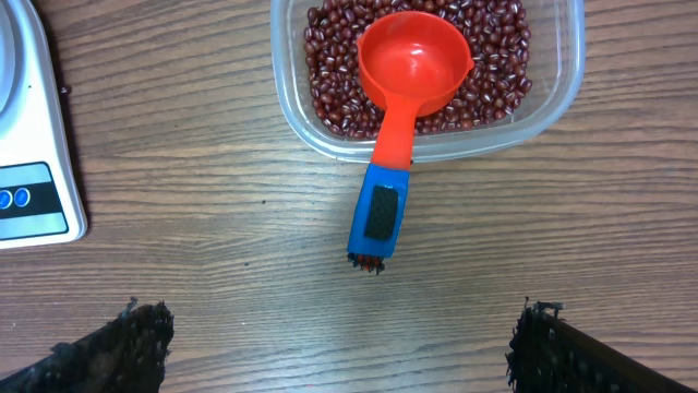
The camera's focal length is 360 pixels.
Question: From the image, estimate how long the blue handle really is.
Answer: 0.04 m.

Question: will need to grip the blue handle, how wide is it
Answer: 0.02 m.

